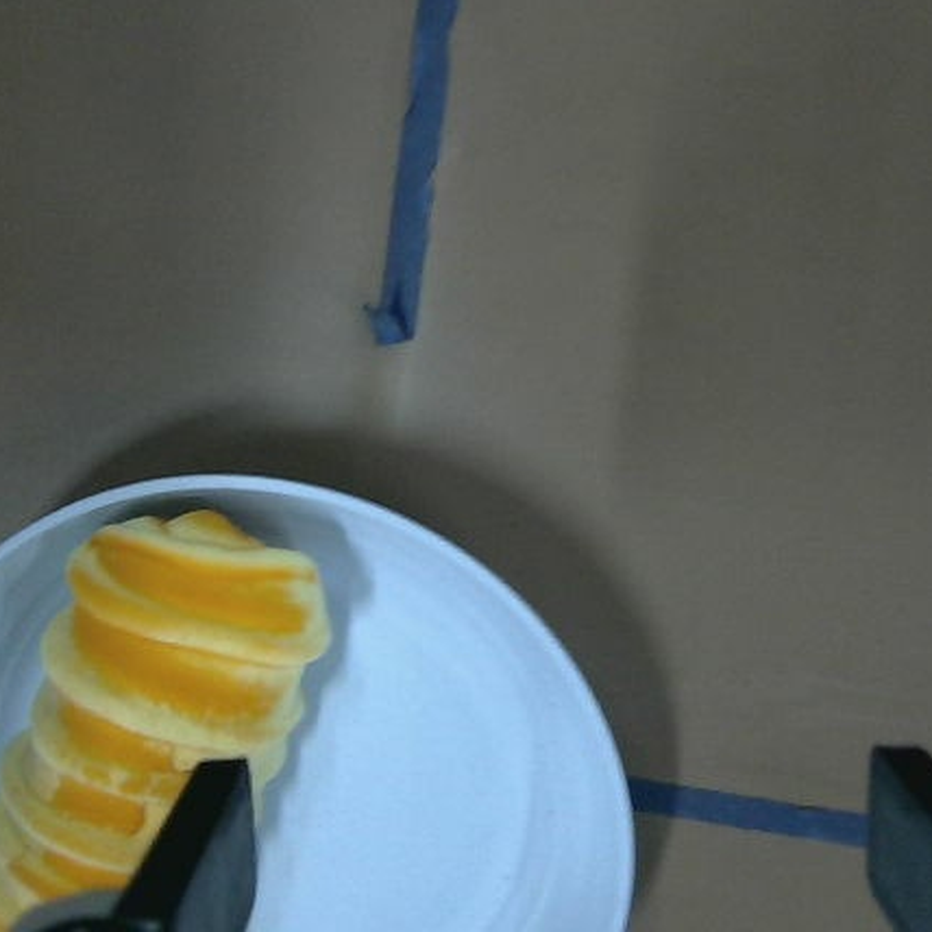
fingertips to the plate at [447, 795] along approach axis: 12cm.
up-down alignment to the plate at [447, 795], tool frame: 6cm down.
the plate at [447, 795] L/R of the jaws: Left.
